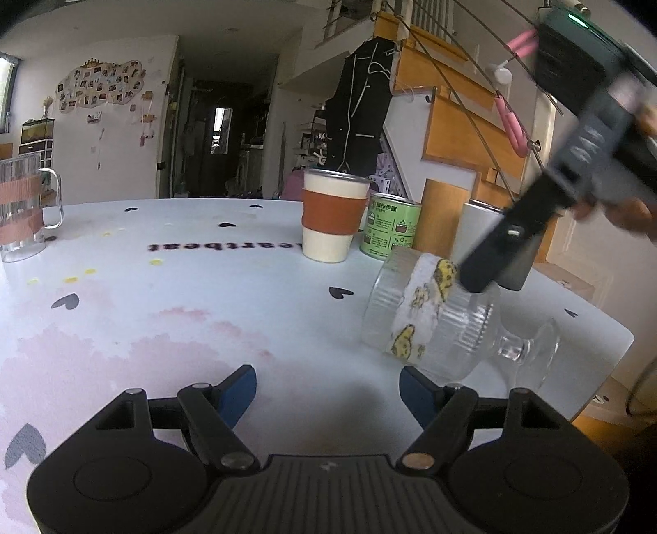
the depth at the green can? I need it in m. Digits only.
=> 0.357
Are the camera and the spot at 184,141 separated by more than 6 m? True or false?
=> false
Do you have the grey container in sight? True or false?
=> true
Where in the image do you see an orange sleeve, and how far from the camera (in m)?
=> 333,214, 0.302 m
